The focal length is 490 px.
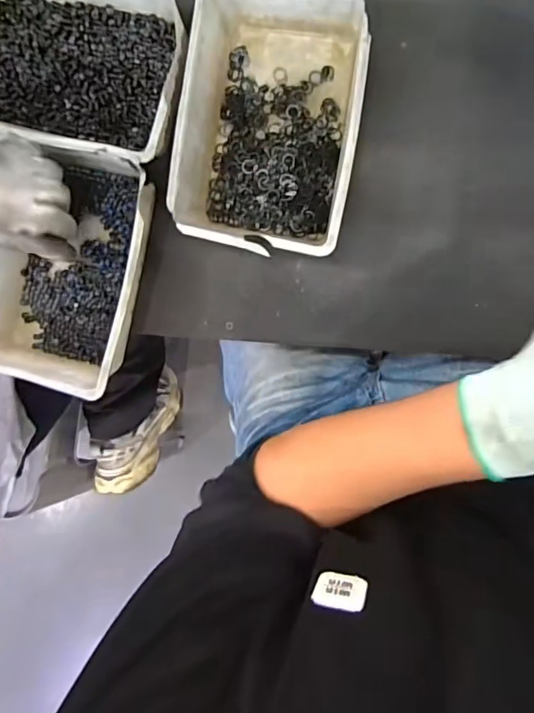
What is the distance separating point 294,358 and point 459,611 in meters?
0.385

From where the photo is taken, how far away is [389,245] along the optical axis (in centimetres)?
40.7

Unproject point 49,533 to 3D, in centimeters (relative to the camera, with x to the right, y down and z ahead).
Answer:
(-59.8, 48.0, 153.1)

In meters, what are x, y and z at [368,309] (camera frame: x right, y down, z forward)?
(0.090, -0.044, 0.417)

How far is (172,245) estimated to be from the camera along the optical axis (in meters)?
0.452

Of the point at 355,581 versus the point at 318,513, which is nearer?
the point at 355,581

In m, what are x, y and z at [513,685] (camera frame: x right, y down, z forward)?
(0.108, 0.140, 0.218)

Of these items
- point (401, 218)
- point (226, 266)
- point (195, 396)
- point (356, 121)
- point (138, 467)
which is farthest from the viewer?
point (195, 396)

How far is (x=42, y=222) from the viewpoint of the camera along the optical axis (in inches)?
15.75

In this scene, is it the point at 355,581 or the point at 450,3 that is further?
the point at 450,3

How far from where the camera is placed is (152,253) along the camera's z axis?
0.461 m

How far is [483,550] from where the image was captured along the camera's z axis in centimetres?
30.8

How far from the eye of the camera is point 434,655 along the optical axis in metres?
0.228

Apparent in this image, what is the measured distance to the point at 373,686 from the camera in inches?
8.51

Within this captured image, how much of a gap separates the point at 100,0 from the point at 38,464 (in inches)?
28.22

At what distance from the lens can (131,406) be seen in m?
0.941

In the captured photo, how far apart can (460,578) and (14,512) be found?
2.554ft

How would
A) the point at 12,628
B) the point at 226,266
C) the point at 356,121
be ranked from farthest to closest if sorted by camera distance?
the point at 12,628 → the point at 226,266 → the point at 356,121

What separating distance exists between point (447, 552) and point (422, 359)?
0.997 feet

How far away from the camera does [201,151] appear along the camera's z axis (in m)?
0.412

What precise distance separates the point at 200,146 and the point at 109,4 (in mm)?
152

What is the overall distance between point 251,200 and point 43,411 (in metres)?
0.522

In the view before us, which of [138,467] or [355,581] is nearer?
[355,581]
